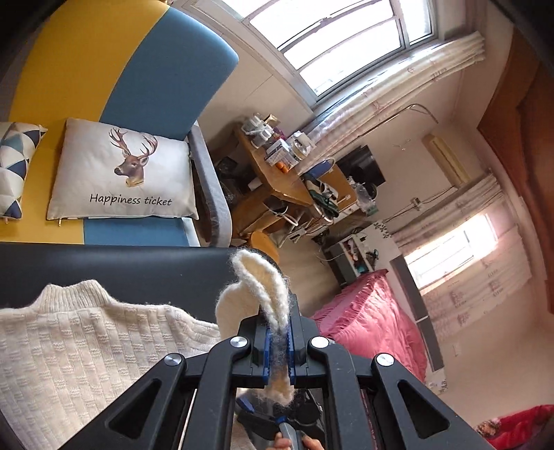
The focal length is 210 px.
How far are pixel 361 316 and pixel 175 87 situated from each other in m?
1.453

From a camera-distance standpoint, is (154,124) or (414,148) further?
(414,148)

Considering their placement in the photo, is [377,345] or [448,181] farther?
[448,181]

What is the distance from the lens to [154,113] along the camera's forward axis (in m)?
0.551

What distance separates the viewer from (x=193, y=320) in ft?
1.218

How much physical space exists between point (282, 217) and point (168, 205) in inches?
29.41

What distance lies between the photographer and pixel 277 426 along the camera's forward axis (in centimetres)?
27.2

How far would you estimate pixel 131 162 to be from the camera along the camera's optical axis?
0.488 meters

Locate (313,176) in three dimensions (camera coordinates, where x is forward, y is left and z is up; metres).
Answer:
(1.725, -0.313, 0.556)

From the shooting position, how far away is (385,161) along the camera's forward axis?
7.950 feet

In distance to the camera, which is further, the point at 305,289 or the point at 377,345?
the point at 305,289

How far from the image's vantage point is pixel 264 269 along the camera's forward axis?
0.113m

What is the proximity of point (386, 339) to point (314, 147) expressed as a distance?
1377 mm

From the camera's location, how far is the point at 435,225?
221.1 cm

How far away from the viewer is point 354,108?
3.708 feet

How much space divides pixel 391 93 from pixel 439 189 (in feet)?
6.218

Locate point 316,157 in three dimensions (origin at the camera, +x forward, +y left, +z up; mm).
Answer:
(1409, -280, 603)

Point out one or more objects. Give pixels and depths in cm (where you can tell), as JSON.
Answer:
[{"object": "deer pillow", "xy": [121, 173], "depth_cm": 46.7}, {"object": "cluttered wooden desk", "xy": [277, 173], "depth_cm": 114.1}, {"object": "cream knitted sweater", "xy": [80, 350]}, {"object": "pink bed", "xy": [374, 329], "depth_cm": 110.0}]
